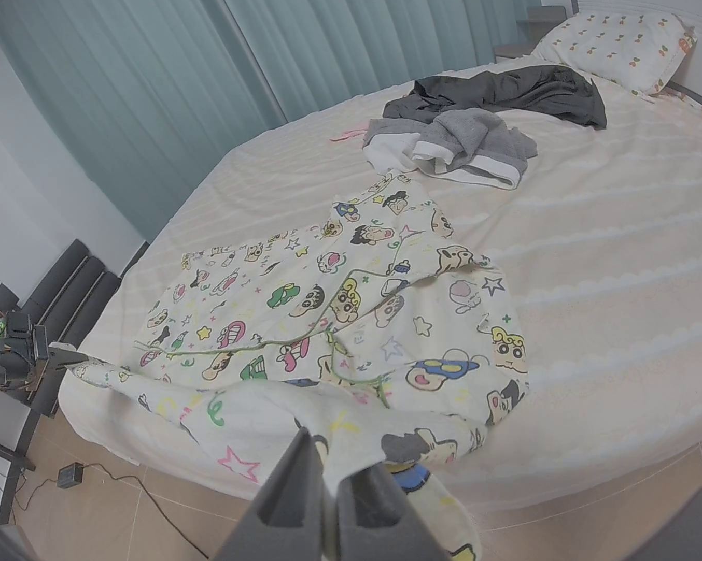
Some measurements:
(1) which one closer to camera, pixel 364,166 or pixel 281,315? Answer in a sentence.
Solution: Of pixel 364,166 and pixel 281,315, the lower depth value goes to pixel 281,315.
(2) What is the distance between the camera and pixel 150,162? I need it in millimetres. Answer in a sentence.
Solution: The depth of pixel 150,162 is 1551 millimetres.
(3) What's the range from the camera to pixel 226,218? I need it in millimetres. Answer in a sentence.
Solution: In camera coordinates, pixel 226,218 has a depth of 653 millimetres.
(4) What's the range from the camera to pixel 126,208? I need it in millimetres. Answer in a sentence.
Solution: Seen from the camera, pixel 126,208 lies at a depth of 1782 millimetres.
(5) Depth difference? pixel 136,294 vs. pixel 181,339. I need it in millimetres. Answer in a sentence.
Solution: Along the optical axis, pixel 136,294 is offset behind pixel 181,339 by 207 millimetres.
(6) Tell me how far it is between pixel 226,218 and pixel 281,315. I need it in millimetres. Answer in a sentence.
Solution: The straight-line distance between pixel 226,218 and pixel 281,315 is 455 millimetres.
